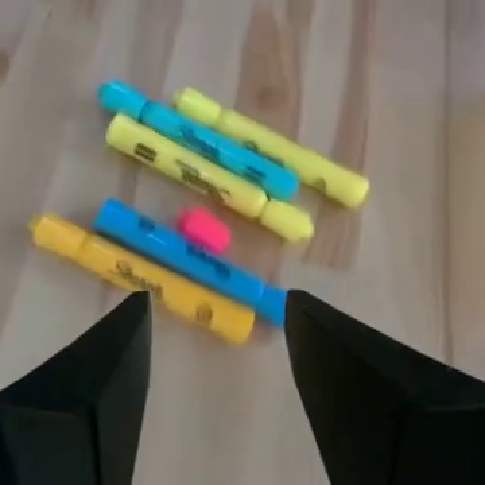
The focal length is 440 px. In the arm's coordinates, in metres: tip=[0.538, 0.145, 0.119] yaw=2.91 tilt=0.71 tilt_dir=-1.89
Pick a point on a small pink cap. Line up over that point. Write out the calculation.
Small pink cap: at (204, 229)
Where the gripper would land: (188, 357)
Gap right in the picture ~ 0.006 m
Gap up in the picture ~ 0.063 m
Picture right, in the arm's axes = (cos(yaw), sin(yaw)) = (cos(2.91), sin(2.91)) = (-0.973, 0.230)
Picture up, in the arm's axes = (-sin(yaw), cos(yaw)) = (-0.230, -0.973)
Move = gap right * picture right + gap up * picture up = 0.006 * (-0.973, 0.230) + 0.063 * (-0.230, -0.973) = (-0.020, -0.060) m
Goal = tip + move = (0.538, 0.145) + (-0.020, -0.060) = (0.518, 0.085) m
Distance to move = sqrt((-0.020)**2 + (-0.060)**2) = 0.063 m
Lined up to begin with (within 0.02 m)? 0.063 >= 0.02, so no
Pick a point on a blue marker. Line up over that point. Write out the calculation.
Blue marker: at (123, 100)
Where the gripper would land: (188, 357)
Gap right in the picture ~ -0.039 m
Gap up in the picture ~ 0.136 m
Picture right, in the arm's axes = (cos(yaw), sin(yaw)) = (cos(2.91), sin(2.91)) = (-0.973, 0.230)
Picture up, in the arm's axes = (-sin(yaw), cos(yaw)) = (-0.230, -0.973)
Move = gap right * picture right + gap up * picture up = -0.039 * (-0.973, 0.230) + 0.136 * (-0.230, -0.973) = (0.007, -0.141) m
Goal = tip + move = (0.538, 0.145) + (0.007, -0.141) = (0.545, 0.004) m
Distance to move = sqrt(0.007**2 + (-0.141)**2) = 0.141 m
Lined up to begin with (within 0.02 m)? 0.141 >= 0.02, so no
